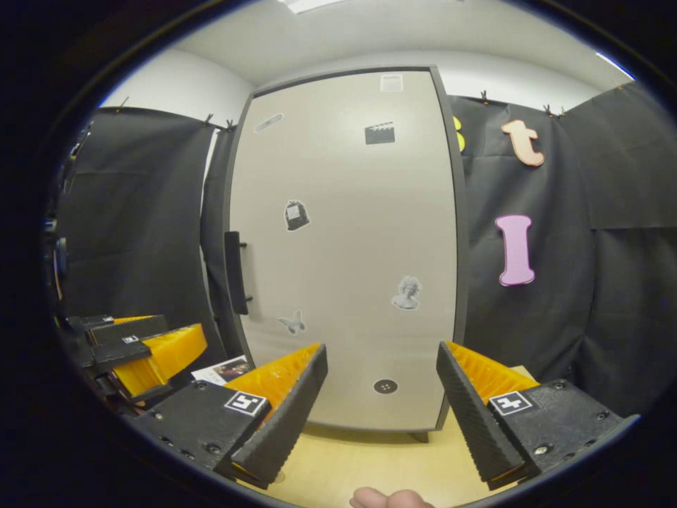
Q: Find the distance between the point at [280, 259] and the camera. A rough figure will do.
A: 31 centimetres.
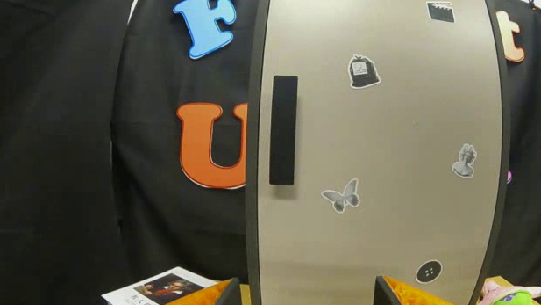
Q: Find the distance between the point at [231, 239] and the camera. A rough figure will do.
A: 82 centimetres.
